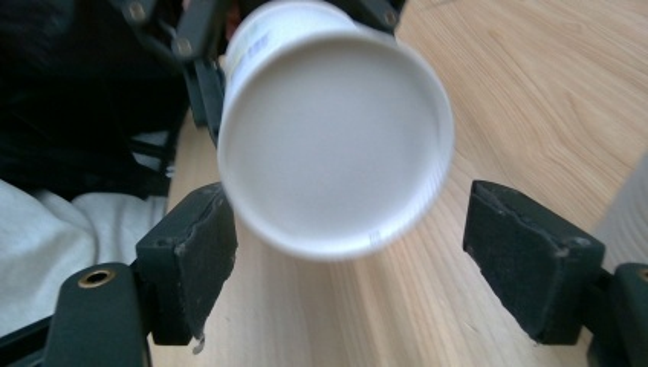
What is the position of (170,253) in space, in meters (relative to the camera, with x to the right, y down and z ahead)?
(-0.030, 0.014, 0.065)

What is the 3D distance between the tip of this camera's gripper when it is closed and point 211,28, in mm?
89

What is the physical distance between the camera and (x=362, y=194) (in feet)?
0.318

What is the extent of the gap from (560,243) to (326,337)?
15.9cm

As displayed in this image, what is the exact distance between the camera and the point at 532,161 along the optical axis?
230 mm

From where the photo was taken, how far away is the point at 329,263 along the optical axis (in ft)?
0.739

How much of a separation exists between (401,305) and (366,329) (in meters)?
0.025

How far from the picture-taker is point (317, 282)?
218mm

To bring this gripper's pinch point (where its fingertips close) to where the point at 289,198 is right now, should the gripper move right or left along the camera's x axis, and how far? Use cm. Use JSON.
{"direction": "left", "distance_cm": 1.8}

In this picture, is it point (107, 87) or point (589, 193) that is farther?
point (107, 87)

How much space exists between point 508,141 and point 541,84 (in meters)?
0.071

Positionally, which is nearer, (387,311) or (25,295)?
(387,311)

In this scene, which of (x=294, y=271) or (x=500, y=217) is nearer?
(x=500, y=217)

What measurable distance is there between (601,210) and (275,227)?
20.7cm

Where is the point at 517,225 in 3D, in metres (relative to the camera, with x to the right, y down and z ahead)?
(0.044, 0.010, 0.075)

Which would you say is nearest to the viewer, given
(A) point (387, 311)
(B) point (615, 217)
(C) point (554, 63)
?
(B) point (615, 217)

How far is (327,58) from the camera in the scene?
0.083 m

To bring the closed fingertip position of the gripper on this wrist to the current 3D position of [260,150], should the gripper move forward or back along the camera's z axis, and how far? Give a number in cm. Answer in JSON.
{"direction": "back", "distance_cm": 2.3}

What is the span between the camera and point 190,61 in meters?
0.128

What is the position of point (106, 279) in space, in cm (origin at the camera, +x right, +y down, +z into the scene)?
(-4.2, 1.8, 6.3)

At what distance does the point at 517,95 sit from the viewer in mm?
273

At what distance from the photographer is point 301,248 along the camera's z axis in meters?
0.098

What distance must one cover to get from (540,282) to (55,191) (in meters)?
0.418

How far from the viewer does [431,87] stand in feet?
0.284

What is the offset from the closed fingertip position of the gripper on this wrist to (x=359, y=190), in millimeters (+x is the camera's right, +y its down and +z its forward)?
(2, -4, -16)

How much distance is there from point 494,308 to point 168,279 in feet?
0.577

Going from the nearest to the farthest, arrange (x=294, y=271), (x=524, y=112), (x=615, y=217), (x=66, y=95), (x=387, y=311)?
(x=615, y=217) → (x=387, y=311) → (x=294, y=271) → (x=524, y=112) → (x=66, y=95)
